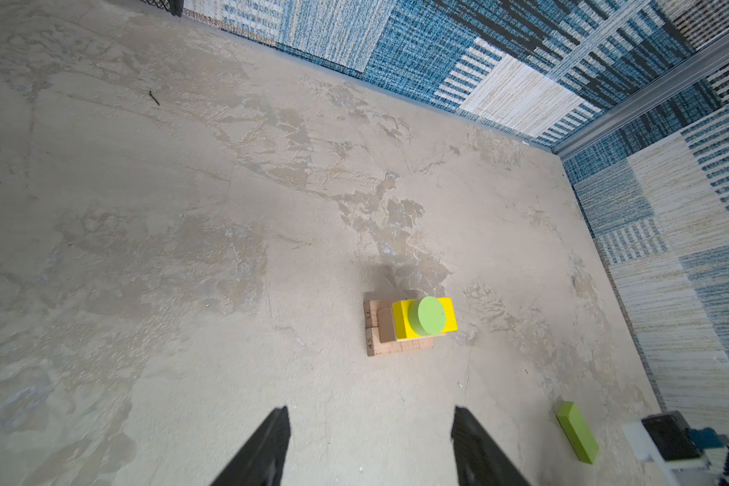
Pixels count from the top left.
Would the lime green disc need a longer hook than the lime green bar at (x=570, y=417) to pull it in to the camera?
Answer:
No.
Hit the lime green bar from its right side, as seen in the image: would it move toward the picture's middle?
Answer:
Yes.
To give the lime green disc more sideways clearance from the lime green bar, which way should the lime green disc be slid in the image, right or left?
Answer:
Left.
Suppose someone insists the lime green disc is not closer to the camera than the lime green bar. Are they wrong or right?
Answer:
Wrong.
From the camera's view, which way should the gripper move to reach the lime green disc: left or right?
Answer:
Right.
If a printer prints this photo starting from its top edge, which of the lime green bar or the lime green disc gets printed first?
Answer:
The lime green disc.
